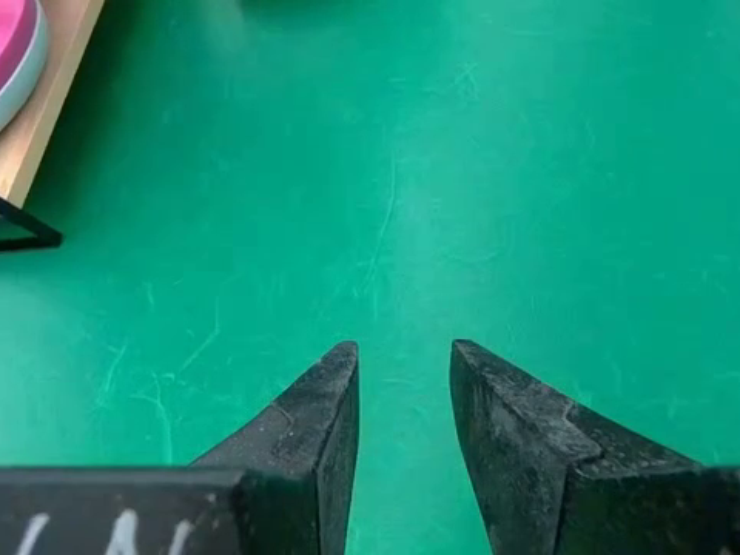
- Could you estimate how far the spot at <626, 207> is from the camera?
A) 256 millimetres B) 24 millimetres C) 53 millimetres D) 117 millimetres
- A
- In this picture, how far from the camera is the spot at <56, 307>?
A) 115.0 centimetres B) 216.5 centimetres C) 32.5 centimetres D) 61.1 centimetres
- C
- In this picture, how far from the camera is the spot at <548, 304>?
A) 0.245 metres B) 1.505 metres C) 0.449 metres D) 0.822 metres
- A
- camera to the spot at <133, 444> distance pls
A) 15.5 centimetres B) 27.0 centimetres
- B
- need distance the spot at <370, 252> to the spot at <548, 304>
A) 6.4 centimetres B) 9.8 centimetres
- B
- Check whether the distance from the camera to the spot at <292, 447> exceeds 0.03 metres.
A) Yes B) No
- A
